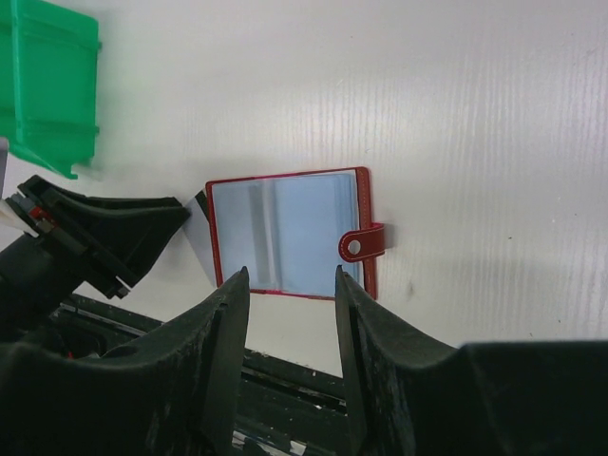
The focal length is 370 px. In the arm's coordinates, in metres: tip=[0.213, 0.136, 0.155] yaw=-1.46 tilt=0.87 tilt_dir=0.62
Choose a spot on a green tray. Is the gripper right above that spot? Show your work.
Green tray: pixel (49, 42)
Going straight down, the gripper lands at: (395, 232)
Offset right in the picture ≈ -0.322 m
Offset up in the picture ≈ 0.173 m
Picture right, in the arm's axes = (cos(yaw), sin(yaw)) = (cos(-1.46), sin(-1.46)) = (0.111, -0.994)
Picture up, in the arm's axes = (-sin(yaw), cos(yaw)) = (0.994, 0.111)
Move = offset right × picture right + offset up × picture up = -0.322 × (0.111, -0.994) + 0.173 × (0.994, 0.111) = (0.136, 0.339) m
Target = tip + move = (0.213, 0.136) + (0.136, 0.339) = (0.349, 0.475) m
Distance to move = √(0.136² + 0.339²) = 0.365 m
Lined up (within 0.02 m)? 0.365 ≥ 0.02, so no
